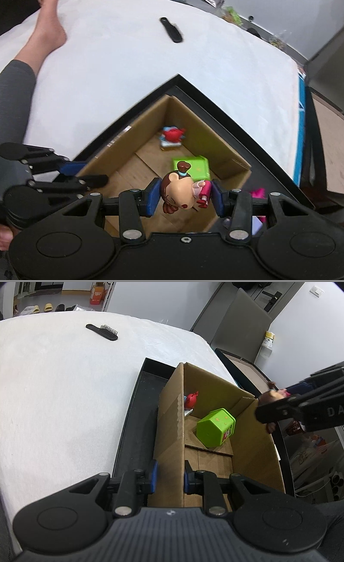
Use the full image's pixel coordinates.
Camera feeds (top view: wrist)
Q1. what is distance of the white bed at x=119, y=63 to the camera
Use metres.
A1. 0.387 metres

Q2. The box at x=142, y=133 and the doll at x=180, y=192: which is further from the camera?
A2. the box

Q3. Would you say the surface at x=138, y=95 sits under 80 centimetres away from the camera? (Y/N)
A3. Y

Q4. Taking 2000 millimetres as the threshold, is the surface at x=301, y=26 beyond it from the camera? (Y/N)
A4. N

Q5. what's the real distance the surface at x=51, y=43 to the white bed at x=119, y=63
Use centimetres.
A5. 23.4 centimetres

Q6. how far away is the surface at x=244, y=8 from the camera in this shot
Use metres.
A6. 1.101 metres

